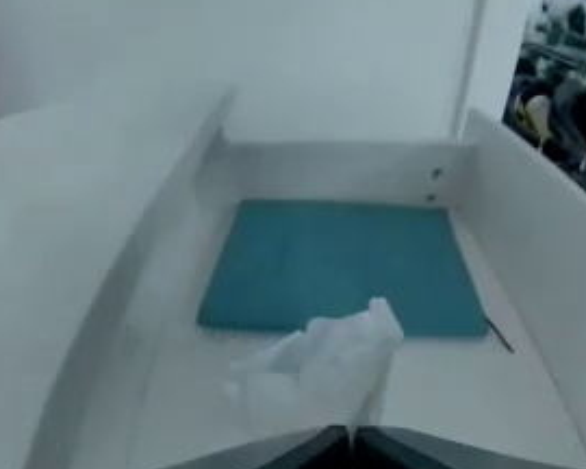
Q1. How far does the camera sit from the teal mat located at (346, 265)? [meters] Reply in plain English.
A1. The teal mat located at (346, 265) is at a depth of 0.287 m.

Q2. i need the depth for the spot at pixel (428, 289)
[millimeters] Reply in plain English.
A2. The camera is separated from the spot at pixel (428, 289) by 263 mm.

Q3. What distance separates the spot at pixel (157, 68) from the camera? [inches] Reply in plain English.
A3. In camera coordinates, the spot at pixel (157, 68) has a depth of 23.3 in.

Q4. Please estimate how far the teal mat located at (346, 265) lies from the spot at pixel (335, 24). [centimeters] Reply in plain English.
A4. The distance of the teal mat located at (346, 265) from the spot at pixel (335, 24) is about 48.6 cm.

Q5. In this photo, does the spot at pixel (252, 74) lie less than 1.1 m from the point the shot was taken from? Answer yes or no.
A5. yes

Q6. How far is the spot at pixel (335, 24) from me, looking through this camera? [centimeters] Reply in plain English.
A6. From the lens, the spot at pixel (335, 24) is about 54.8 cm away.

